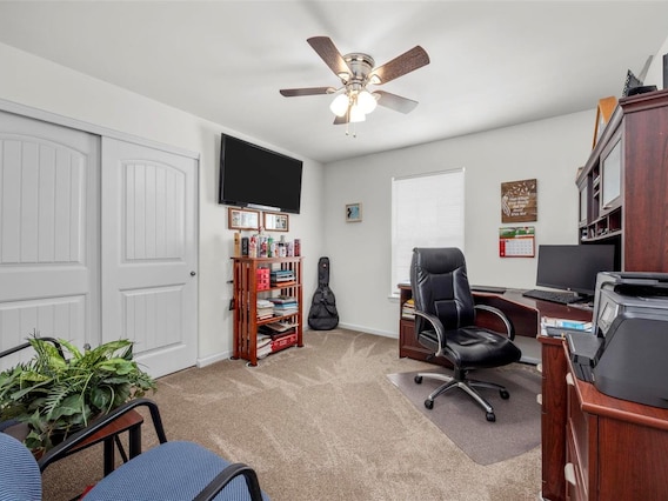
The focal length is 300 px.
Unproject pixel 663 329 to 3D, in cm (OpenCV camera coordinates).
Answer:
(84, 20, 77)

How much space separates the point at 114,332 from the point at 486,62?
345 centimetres

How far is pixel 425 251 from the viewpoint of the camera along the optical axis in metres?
2.57

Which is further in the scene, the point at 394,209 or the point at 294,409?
the point at 394,209

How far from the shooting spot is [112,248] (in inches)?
97.0

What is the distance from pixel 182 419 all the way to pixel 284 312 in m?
1.52

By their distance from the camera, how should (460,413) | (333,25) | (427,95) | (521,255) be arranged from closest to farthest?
(333,25)
(460,413)
(427,95)
(521,255)

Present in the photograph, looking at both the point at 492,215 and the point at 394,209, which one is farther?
the point at 394,209

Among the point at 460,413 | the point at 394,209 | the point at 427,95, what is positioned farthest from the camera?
the point at 394,209

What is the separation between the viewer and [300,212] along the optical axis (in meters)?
4.14

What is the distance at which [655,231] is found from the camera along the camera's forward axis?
1.18 metres

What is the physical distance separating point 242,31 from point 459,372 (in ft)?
9.09

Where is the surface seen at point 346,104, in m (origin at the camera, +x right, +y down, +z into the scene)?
(0.08, -0.94, 1.95)

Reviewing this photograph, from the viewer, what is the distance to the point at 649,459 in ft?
2.42

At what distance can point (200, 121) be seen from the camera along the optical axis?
3039 millimetres

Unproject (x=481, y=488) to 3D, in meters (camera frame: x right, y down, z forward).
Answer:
(0.72, 1.17, 1.49)

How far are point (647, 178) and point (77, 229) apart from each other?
11.0ft

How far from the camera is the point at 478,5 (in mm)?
1589

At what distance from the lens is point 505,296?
2683mm

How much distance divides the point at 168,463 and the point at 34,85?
2.57 metres

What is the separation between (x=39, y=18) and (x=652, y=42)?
361 centimetres

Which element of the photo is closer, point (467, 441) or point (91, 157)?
point (467, 441)

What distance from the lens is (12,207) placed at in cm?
201
